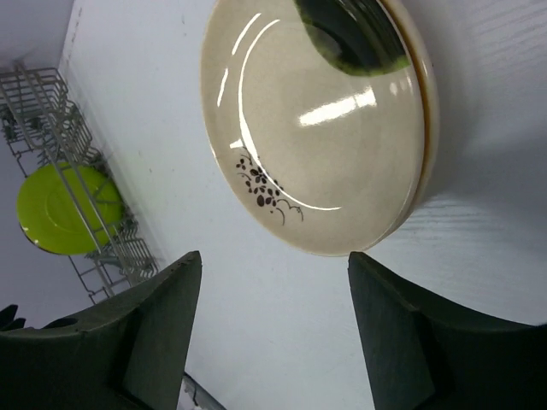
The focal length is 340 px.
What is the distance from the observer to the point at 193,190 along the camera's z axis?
0.353 m

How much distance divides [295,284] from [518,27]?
0.218m

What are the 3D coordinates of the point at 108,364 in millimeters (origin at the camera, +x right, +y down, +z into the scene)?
(-34, 31, 67)

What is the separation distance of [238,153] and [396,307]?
169 millimetres

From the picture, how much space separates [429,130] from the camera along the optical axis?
12.8 cm

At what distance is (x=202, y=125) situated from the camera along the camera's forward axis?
0.283 m

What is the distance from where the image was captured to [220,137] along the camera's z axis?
23.6 centimetres

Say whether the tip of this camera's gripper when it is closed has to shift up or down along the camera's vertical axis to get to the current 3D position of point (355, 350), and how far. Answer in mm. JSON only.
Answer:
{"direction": "down", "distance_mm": 85}

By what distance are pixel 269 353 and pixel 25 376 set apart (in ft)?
1.184

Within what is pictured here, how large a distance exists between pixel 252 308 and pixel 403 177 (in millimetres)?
267

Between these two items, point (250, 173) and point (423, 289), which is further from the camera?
point (250, 173)

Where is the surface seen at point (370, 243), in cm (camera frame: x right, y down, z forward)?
(4.5, 1.8, 16.5)

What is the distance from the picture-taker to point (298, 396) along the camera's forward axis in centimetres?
36.9

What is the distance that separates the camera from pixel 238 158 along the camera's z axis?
234 millimetres

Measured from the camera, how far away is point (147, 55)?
0.306m

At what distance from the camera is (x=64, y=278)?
0.865 meters

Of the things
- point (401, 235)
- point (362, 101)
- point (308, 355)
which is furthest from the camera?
point (308, 355)

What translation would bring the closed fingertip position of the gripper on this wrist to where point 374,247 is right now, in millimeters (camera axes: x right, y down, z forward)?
(59, 0, 48)

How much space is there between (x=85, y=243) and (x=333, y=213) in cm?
48.8

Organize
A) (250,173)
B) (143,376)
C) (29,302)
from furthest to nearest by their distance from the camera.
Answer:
1. (29,302)
2. (250,173)
3. (143,376)

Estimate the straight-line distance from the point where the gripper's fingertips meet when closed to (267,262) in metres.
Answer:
0.152

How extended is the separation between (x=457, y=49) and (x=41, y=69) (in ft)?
1.984

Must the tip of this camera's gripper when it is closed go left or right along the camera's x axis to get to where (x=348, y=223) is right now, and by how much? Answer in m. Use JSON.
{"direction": "right", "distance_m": 0.040}

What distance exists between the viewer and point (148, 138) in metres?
0.387

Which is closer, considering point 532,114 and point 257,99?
point 532,114

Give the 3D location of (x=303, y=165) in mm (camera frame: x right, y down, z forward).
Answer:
(15, -25, 200)

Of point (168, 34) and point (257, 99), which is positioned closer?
point (257, 99)
